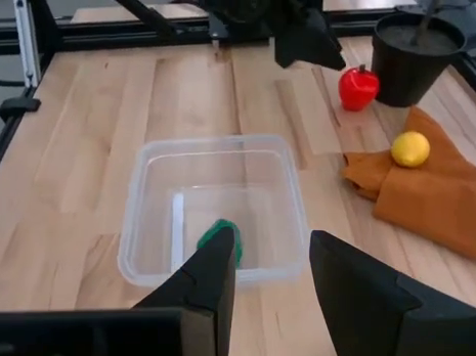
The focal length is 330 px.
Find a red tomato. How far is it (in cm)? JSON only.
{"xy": [358, 81], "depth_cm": 47.4}
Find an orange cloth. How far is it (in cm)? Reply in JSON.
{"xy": [442, 198], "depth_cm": 36.0}
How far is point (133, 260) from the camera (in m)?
0.28
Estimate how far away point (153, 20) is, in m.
0.62
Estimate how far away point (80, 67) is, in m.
0.60
